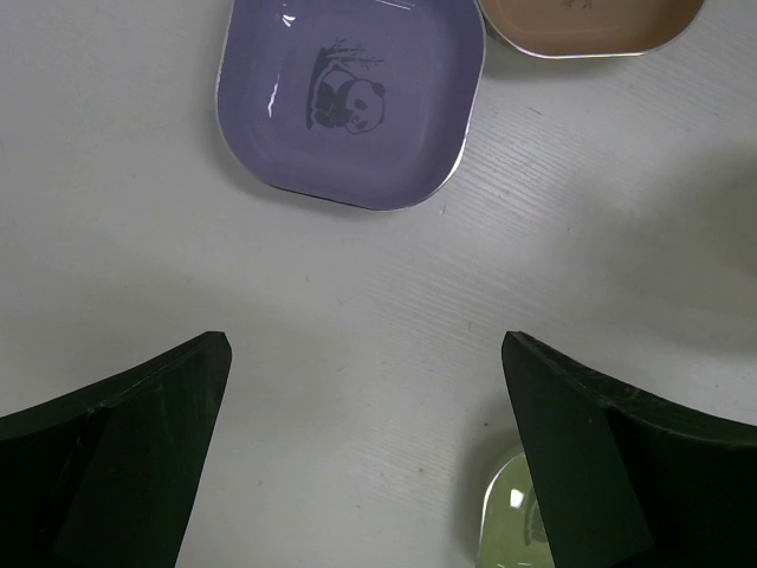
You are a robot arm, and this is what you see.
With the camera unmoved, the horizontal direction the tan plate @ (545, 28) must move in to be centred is left.
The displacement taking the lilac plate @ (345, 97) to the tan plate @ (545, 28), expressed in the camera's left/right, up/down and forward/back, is 12.7 centimetres right, 4.5 centimetres up and 0.2 centimetres forward.
